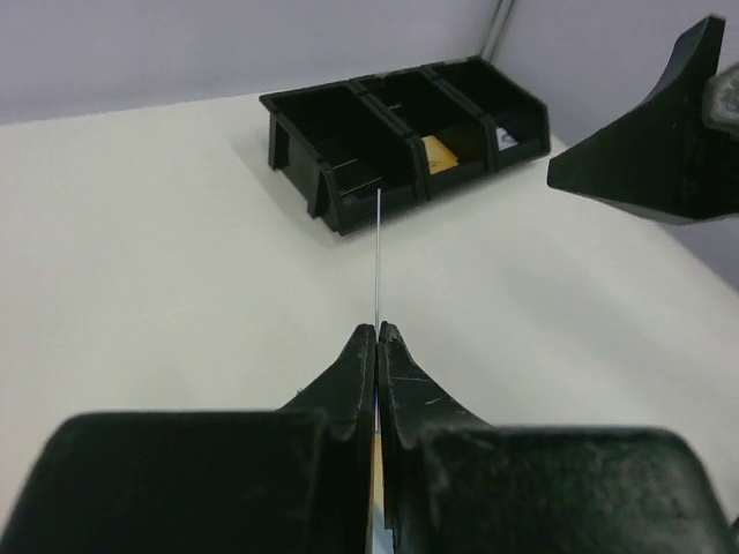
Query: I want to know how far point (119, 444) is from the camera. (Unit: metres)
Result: Close to 0.033 metres.
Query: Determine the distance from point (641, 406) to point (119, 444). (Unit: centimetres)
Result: Roughly 49.5 centimetres.
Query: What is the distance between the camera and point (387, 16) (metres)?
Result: 0.695 metres, roughly.
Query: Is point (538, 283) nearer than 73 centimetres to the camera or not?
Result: yes
